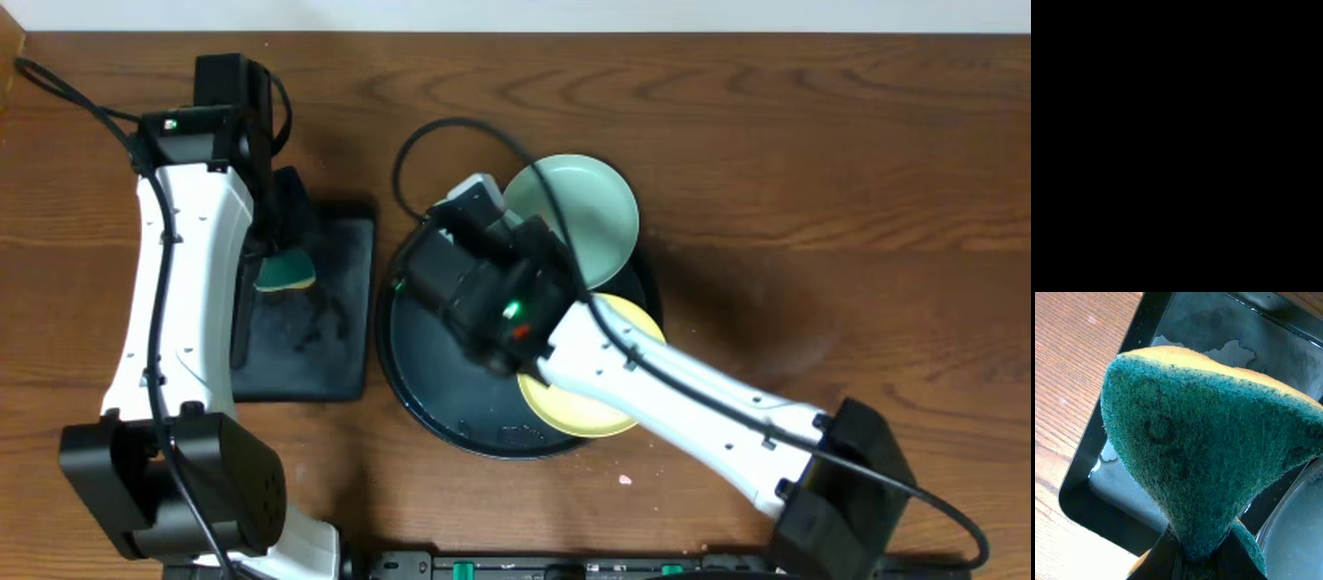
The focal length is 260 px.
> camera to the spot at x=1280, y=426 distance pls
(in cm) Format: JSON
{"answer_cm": 6.3}
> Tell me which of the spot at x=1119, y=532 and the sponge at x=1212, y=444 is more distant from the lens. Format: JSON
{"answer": "spot at x=1119, y=532"}
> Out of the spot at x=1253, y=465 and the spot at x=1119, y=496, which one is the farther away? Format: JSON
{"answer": "spot at x=1119, y=496"}
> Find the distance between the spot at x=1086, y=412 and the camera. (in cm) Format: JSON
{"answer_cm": 28.8}
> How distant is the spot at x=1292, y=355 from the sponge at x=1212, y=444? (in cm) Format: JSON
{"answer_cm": 21.1}
